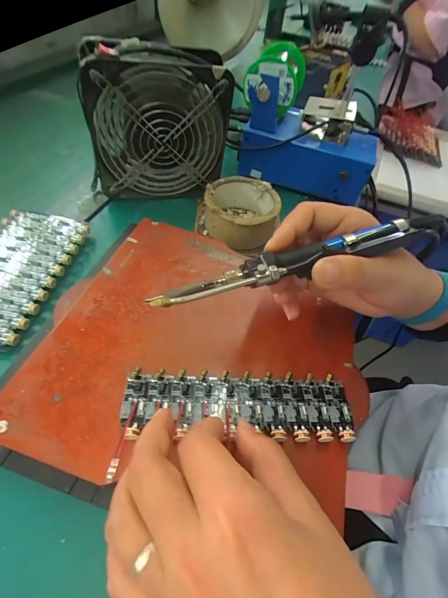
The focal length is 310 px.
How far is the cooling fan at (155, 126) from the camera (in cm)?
35.7
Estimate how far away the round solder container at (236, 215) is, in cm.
36.8
